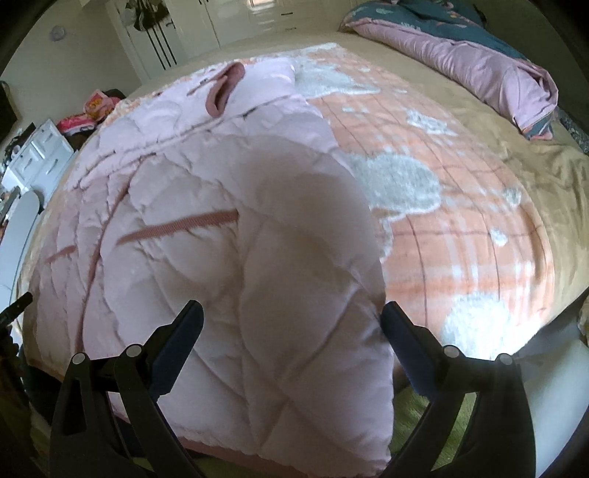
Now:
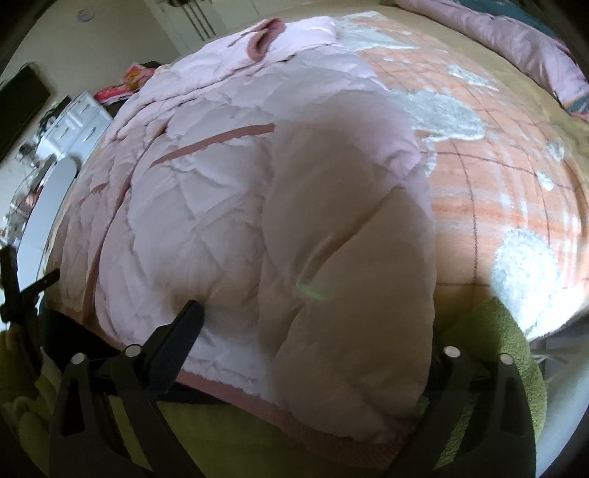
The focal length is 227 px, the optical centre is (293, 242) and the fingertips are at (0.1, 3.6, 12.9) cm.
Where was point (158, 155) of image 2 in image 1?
[126, 228]
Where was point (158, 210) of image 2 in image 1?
[136, 301]
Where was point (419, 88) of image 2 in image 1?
[378, 149]
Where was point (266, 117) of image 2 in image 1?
[229, 200]
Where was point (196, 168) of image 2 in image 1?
[167, 258]
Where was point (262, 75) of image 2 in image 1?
[222, 134]
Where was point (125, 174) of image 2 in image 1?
[93, 241]
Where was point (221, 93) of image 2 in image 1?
[181, 155]
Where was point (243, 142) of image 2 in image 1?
[210, 233]
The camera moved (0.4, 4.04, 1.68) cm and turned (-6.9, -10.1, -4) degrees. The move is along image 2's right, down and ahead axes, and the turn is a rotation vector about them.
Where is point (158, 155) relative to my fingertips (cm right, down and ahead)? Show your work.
Same point in image 1: (126, 228)
Lens distortion: too large to triangulate
Depth ≈ 19.4 cm
Right of the camera ≈ -14.1 cm
Down from the camera ≈ -9.1 cm
Offset = (right, down, depth) - fingertips = (-14.1, -9.1, 19.4) - (0.1, 3.6, 12.9) = (-14.2, -12.7, 6.5) cm
Between the fingers? no
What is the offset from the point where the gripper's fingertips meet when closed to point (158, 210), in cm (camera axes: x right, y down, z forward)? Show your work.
Same point in image 1: (136, 301)
Lens distortion: too large to triangulate
Depth ≈ 13.9 cm
Right of the camera ≈ -9.6 cm
Down from the camera ≈ -2.2 cm
Offset = (right, down, depth) - fingertips = (-9.6, -2.2, 13.9) - (0.1, 3.6, 12.9) = (-9.7, -5.8, 1.0) cm
Between the fingers? no
